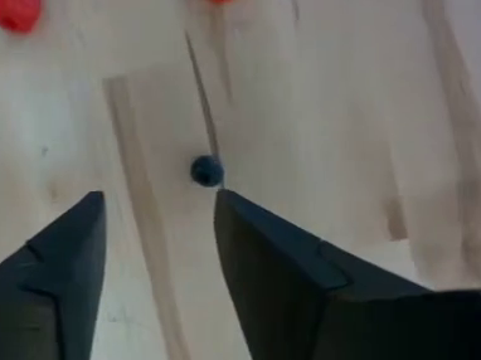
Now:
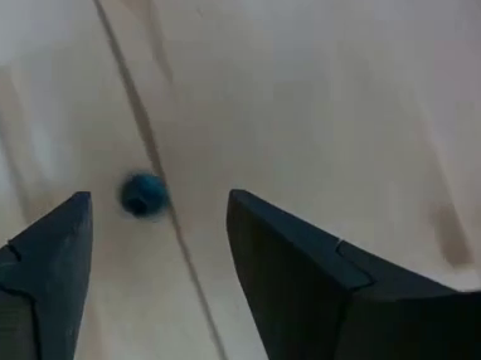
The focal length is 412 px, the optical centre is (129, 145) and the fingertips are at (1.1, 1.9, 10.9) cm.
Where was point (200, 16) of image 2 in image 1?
[255, 58]
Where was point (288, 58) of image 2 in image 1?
[307, 91]
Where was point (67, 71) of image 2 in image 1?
[163, 85]
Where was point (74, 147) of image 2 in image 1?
[163, 136]
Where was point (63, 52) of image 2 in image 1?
[161, 72]
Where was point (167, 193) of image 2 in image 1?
[222, 172]
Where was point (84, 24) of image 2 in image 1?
[178, 55]
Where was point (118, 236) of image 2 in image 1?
[189, 198]
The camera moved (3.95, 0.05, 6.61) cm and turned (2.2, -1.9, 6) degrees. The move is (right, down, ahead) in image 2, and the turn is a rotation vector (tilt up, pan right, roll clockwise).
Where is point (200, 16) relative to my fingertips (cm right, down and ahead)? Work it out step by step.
In image 1: (255, 58)
Lens distortion: small
With the camera's turn undone = (255, 58) rotated by (-2.2, 1.9, -6) degrees = (260, 60)
Parallax in x = 260 - 200 = 60 px
Pixels from centre = 260 - 129 = 131 px
Depth = (focal length * move right - pixels from centre * move ahead) / parallax = (412 * 3.95 - 131 * 6.61) / 60 = (1627.4 - 865.91) / 60 = 761.49 / 60 = 12.7 cm
Right of the camera = (x - centre x) * depth / focal length = (200 - 129) * 12.7 / 412 = 2.2 cm
Down from the camera = (y - centre y) * depth / focal length = (16 - 145) * 12.7 / 412 = -4.0 cm
Offset = (right, down, depth) - fingertips = (2.2, -4.0, 12.7) - (1.1, 1.9, 10.9) = (1.1, -5.9, 1.8) cm
Between the fingers? no
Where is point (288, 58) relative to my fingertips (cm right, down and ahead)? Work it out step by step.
In image 1: (307, 91)
Lens distortion: small
With the camera's turn undone = (307, 91) rotated by (-2.2, 1.9, -6) degrees = (317, 87)
Parallax in x = 317 - 288 = 29 px
Pixels from centre = 317 - 129 = 188 px
Depth = (focal length * move right - pixels from centre * move ahead) / parallax = (412 * 3.95 - 188 * 6.61) / 29 = (1627.4 - 1242.68) / 29 = 384.72 / 29 = 13.3 cm
Right of the camera = (x - centre x) * depth / focal length = (288 - 129) * 13.3 / 412 = 5.1 cm
Down from the camera = (y - centre y) * depth / focal length = (58 - 145) * 13.3 / 412 = -2.8 cm
Offset = (right, down, depth) - fingertips = (5.1, -2.8, 13.3) - (1.1, 1.9, 10.9) = (4.0, -4.7, 2.4) cm
Between the fingers? no
